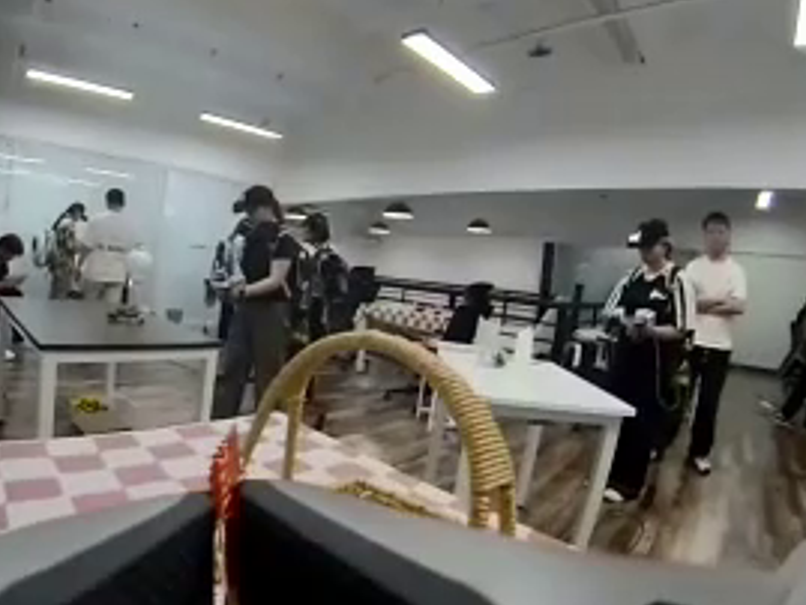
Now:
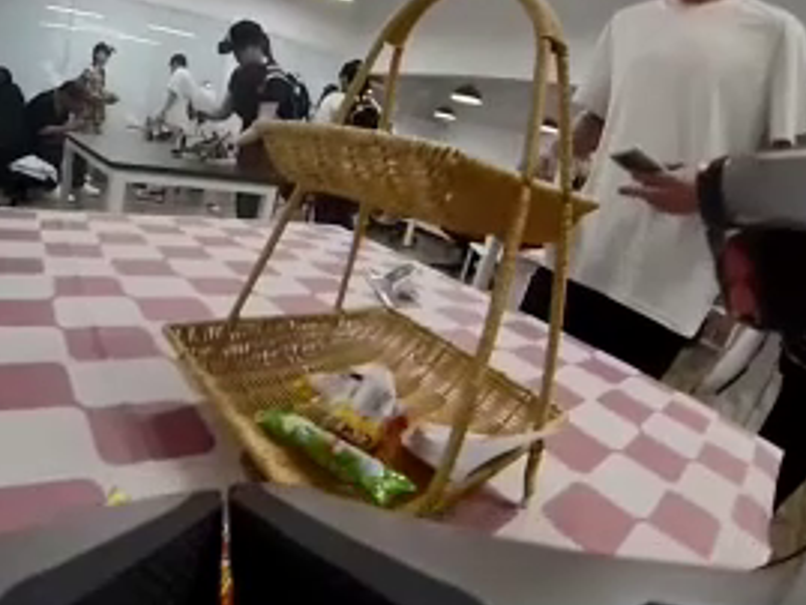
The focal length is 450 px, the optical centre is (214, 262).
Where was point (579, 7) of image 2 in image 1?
[492, 118]
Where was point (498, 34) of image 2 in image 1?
[421, 153]
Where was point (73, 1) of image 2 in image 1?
[12, 150]
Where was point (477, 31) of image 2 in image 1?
[401, 152]
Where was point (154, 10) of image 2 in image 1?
[90, 156]
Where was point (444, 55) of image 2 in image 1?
[373, 177]
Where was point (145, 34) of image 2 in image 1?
[83, 177]
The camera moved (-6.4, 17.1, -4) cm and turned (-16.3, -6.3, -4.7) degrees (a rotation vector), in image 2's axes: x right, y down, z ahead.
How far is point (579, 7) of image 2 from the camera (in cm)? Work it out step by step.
Same point in image 1: (492, 118)
Lens distortion: too large to triangulate
Depth by eye ~ 338.9 cm
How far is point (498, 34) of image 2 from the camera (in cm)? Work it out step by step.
Same point in image 1: (421, 153)
Lens distortion: too large to triangulate
Depth by eye ~ 415.7 cm
